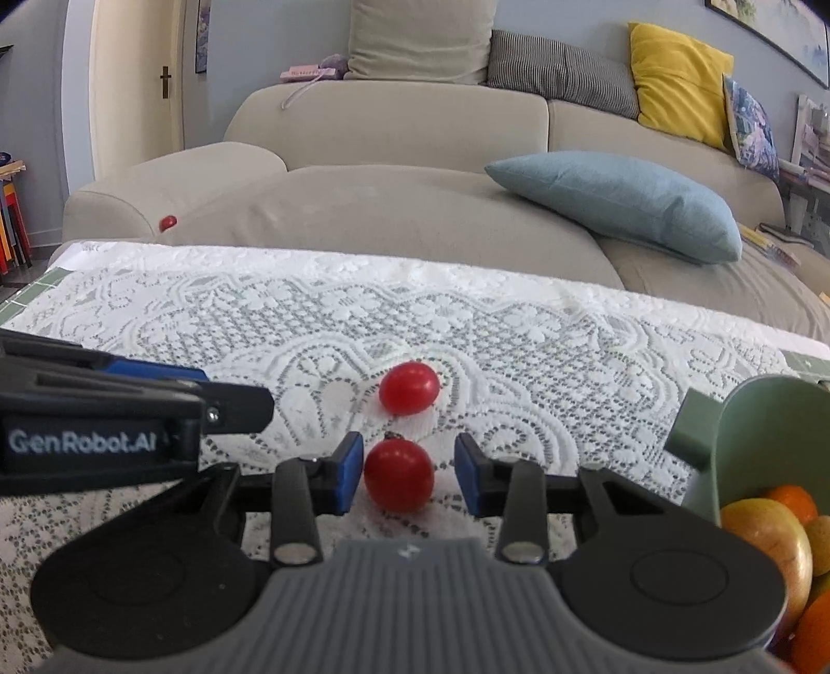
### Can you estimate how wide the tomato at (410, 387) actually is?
About 32 mm across.

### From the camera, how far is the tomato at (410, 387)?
Its depth is about 202 mm.

